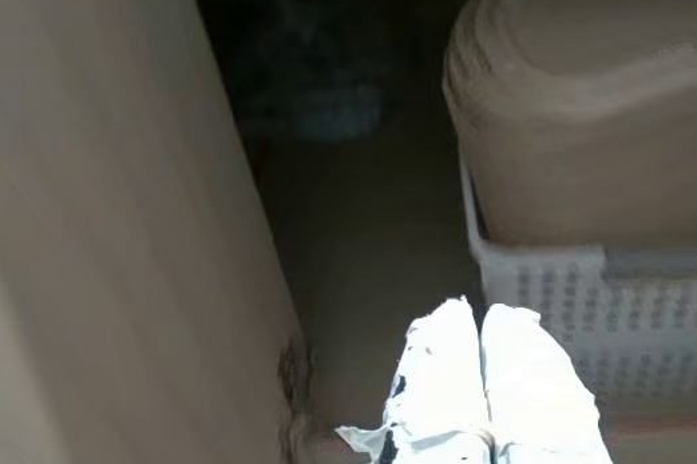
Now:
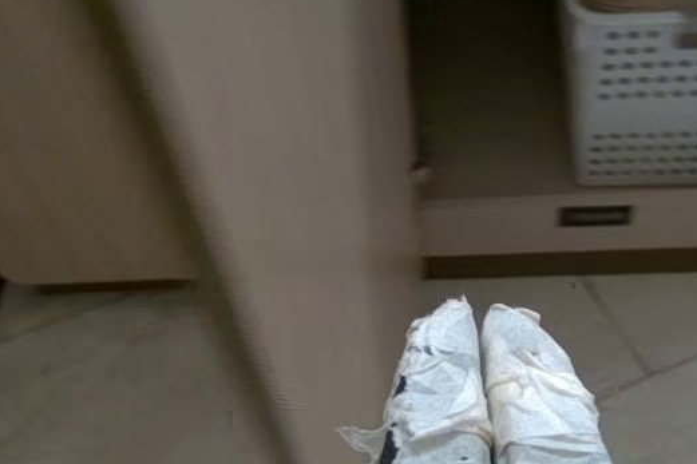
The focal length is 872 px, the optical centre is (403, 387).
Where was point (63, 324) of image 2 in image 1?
out of view
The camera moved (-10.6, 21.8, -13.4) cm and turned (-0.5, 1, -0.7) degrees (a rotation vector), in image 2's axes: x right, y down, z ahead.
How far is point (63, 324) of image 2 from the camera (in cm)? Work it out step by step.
In image 1: out of view, so can't triangulate
Depth by eye ≈ 95.6 cm
